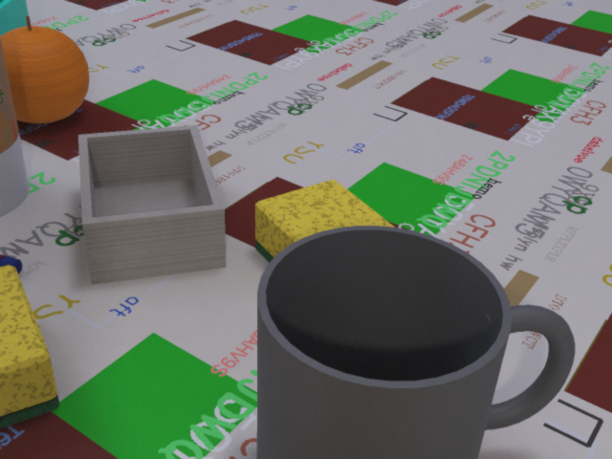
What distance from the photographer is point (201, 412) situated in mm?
337

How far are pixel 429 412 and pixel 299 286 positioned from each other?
0.275 feet

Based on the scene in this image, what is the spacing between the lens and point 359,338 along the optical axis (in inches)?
13.11

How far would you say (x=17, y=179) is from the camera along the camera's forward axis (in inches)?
18.26

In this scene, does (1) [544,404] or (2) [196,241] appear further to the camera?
(2) [196,241]

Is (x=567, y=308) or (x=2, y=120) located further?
(x=2, y=120)

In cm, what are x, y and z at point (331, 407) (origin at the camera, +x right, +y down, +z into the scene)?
(0.8, 5.7, 24.0)

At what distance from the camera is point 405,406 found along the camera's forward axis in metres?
0.23

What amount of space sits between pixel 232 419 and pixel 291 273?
0.08 meters

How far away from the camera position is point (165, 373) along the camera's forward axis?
1.167 feet

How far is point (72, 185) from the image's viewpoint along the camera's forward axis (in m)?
0.49

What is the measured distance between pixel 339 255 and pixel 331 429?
0.08 meters

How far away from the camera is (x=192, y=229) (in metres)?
0.41

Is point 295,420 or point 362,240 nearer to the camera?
point 295,420

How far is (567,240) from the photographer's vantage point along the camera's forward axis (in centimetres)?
46.2

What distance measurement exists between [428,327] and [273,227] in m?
0.12

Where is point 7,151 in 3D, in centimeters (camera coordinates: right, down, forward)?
(-17.8, -4.6, 44.8)

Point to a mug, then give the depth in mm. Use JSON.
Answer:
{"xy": [391, 334], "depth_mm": 329}
